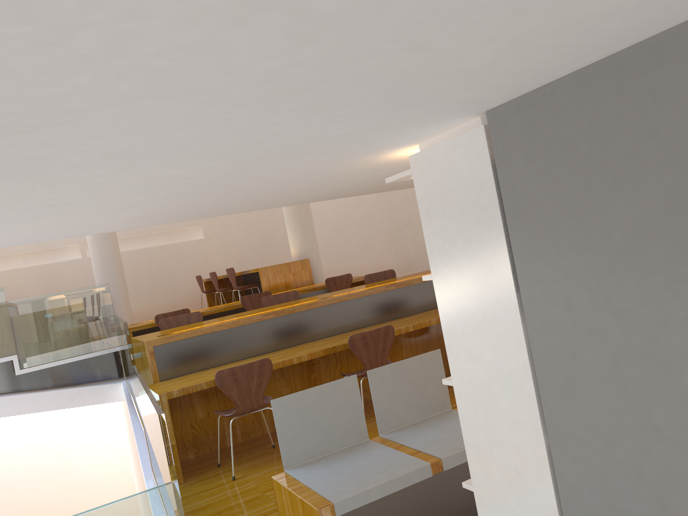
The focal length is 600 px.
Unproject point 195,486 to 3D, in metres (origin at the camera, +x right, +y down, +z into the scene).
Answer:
(-0.94, 1.45, 3.78)

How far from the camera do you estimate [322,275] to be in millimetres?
9021

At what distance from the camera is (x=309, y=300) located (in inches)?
208

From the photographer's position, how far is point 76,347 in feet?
22.8

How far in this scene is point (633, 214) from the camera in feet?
3.85

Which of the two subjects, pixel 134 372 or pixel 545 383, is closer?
pixel 545 383

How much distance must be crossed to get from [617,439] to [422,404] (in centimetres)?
185

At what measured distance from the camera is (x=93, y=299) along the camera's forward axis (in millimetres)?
7091

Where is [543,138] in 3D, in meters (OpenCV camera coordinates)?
(0.45, -0.27, 1.34)

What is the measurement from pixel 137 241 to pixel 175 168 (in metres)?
10.3

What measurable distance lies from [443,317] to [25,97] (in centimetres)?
130

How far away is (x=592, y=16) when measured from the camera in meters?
0.90

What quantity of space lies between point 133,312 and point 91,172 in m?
10.1

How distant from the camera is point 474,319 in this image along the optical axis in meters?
1.67

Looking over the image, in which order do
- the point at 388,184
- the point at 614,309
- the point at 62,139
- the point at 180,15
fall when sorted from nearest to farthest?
the point at 180,15 → the point at 62,139 → the point at 614,309 → the point at 388,184

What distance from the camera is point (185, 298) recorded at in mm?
11216

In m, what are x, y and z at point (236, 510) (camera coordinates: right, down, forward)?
(-0.59, 1.38, 3.27)

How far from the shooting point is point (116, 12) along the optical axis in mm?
595

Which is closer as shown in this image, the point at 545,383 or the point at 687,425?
the point at 687,425

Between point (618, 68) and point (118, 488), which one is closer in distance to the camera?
point (618, 68)

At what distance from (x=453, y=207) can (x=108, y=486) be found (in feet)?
34.7

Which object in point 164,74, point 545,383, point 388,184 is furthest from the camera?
point 388,184

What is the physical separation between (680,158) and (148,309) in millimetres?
10736
